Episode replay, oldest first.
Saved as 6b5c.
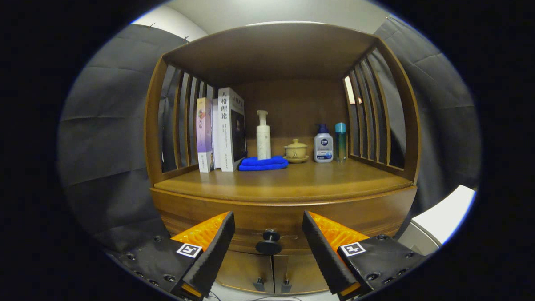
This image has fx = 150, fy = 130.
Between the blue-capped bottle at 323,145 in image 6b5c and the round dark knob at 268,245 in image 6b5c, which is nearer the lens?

round dark knob

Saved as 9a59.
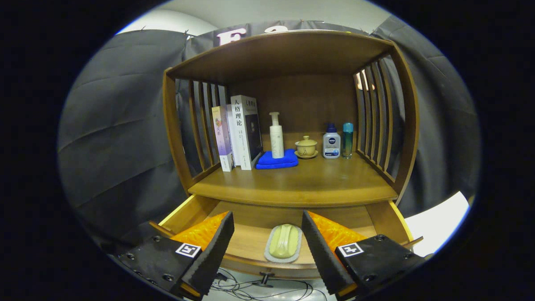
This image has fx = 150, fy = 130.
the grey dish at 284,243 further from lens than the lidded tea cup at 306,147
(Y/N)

N.

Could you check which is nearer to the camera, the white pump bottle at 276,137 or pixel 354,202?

pixel 354,202

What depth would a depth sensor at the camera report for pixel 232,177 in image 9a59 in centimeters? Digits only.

40.9

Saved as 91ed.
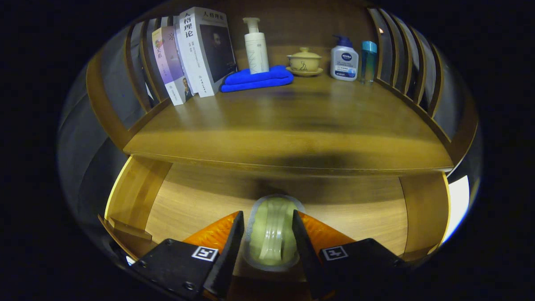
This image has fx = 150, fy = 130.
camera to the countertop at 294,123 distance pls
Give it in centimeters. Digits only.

14.7

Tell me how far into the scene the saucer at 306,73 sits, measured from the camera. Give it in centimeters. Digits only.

26.0

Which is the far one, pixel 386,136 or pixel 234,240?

pixel 386,136

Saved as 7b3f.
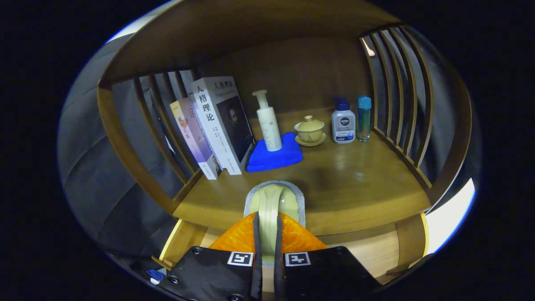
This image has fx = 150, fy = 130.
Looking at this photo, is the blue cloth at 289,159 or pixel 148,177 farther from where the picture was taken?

blue cloth at 289,159

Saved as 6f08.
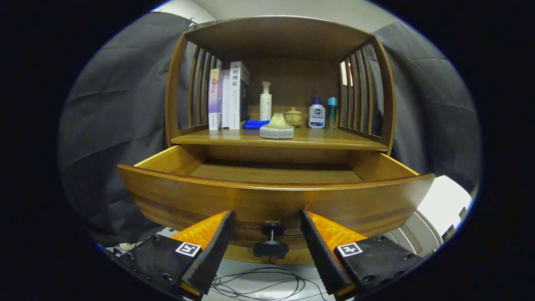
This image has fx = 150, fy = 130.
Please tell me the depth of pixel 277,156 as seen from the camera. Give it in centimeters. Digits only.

45.6

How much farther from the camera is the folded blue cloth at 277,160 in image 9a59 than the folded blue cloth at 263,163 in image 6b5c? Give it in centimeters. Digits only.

6.9

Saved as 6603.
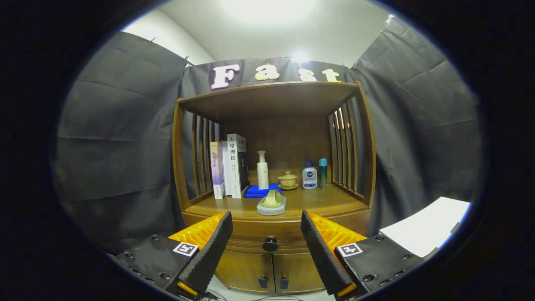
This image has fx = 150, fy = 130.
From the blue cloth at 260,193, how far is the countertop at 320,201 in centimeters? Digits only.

21.7

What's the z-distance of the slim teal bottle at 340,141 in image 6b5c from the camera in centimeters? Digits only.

42.1

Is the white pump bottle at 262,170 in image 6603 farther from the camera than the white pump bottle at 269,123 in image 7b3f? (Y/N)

Y.

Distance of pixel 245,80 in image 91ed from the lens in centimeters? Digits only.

23.3

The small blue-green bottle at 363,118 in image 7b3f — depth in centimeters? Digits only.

29.9

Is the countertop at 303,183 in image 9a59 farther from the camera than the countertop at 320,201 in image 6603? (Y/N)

N.

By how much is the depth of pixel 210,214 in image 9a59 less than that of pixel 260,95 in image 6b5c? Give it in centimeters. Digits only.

14.8

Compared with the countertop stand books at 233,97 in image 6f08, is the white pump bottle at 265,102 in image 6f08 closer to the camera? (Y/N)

N.

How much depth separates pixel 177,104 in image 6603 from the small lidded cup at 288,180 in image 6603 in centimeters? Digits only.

19.6

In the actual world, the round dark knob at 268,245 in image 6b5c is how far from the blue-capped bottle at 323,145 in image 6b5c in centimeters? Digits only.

36.6

